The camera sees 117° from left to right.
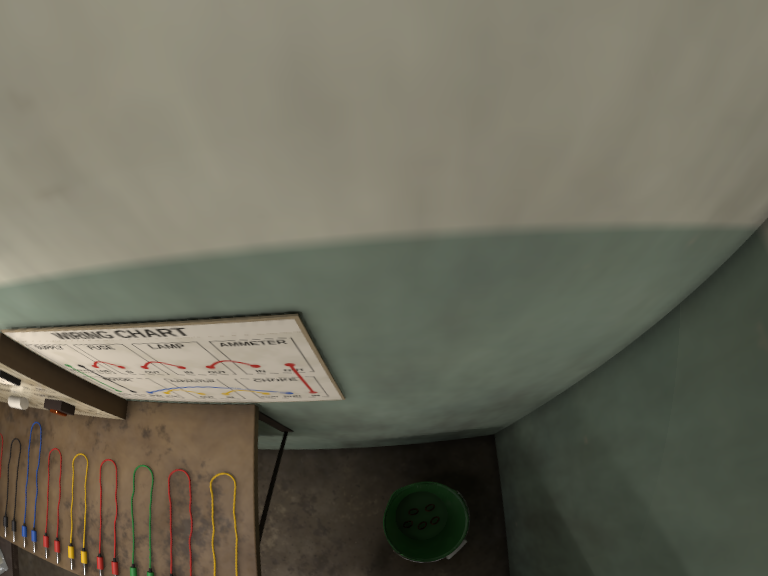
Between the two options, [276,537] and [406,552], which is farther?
[276,537]

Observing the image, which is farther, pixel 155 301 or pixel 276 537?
pixel 276 537

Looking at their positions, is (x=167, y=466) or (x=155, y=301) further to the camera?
(x=167, y=466)

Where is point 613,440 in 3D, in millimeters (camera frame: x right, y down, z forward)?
(434, 288, 582)

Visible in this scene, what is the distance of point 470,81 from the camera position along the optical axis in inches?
6.18

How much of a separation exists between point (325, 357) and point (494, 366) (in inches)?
10.31

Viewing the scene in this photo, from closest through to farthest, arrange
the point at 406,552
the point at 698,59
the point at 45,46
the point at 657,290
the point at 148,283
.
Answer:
the point at 45,46
the point at 698,59
the point at 148,283
the point at 657,290
the point at 406,552

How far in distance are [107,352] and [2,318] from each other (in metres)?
0.17

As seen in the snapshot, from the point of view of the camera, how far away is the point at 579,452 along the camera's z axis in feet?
2.35

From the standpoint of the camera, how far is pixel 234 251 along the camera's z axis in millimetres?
260

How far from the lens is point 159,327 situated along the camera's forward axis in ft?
1.13

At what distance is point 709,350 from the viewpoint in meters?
0.35

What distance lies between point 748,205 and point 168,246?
1.663 feet

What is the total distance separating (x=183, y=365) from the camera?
45.0 cm

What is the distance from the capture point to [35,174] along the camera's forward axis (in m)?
0.16

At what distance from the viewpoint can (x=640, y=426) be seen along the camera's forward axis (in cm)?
50.1

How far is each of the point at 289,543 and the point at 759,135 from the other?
1.68 m

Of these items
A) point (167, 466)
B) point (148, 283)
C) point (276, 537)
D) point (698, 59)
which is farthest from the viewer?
point (276, 537)

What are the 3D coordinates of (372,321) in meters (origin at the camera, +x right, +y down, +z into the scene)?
(-0.012, 0.034, 0.379)

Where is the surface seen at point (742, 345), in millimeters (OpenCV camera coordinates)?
(418, 67, 295)

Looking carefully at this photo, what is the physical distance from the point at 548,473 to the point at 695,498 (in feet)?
1.90

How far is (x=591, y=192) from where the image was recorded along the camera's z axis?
0.23 m

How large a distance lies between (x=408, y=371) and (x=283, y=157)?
0.41m
